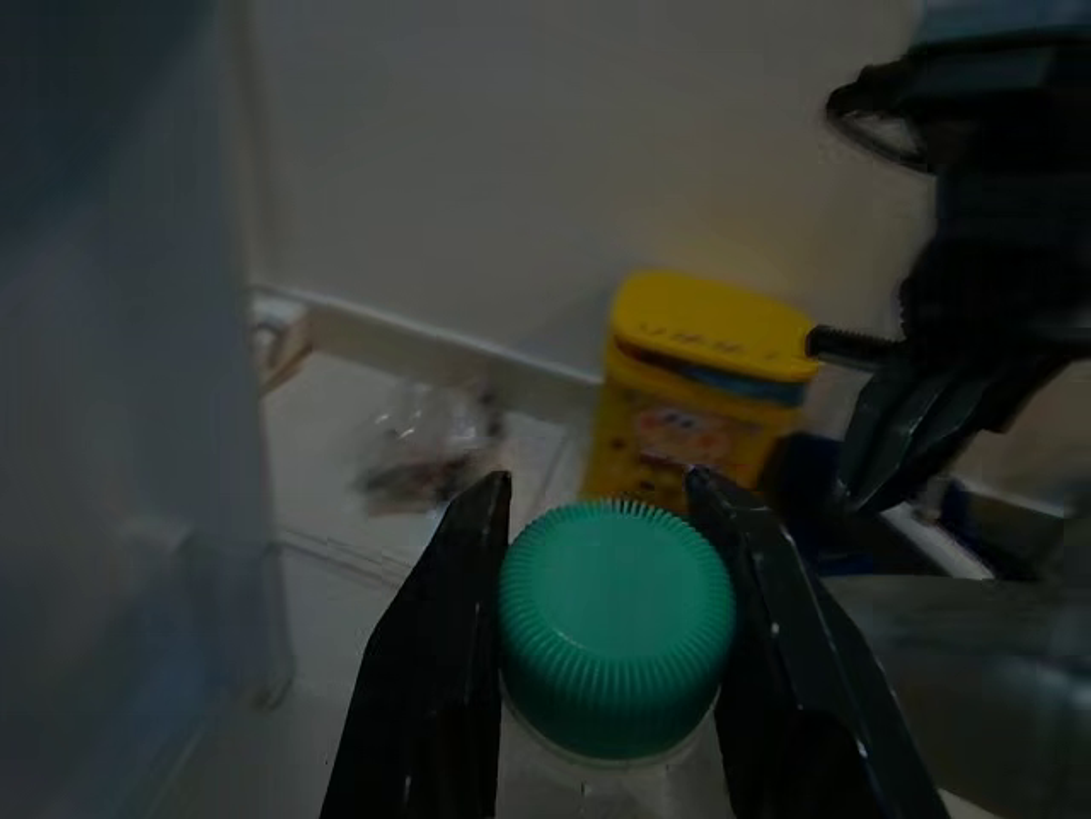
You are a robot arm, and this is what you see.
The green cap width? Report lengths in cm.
2.6

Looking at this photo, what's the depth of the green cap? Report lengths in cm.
7.1

